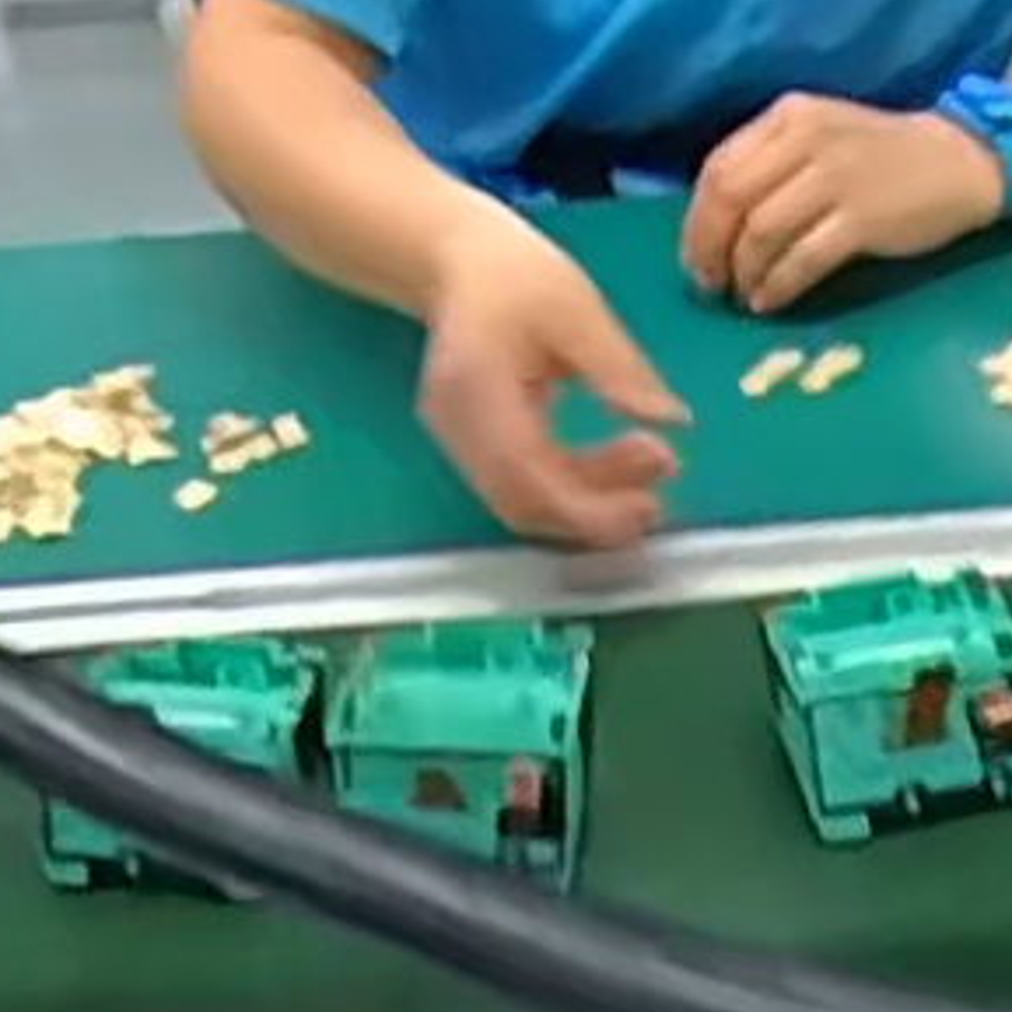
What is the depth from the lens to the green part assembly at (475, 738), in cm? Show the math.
Edge pixels: (562, 621), (562, 892)
Actual size across the line of sight ≈ 8.3 cm
Size in pixels = 892 − 621 = 271 px
Focal length ≈ 2220 px
Distance = focal length × actual size ÷ size in pixels = 2220 × 8.3 ÷ 271 = 68.0 cm
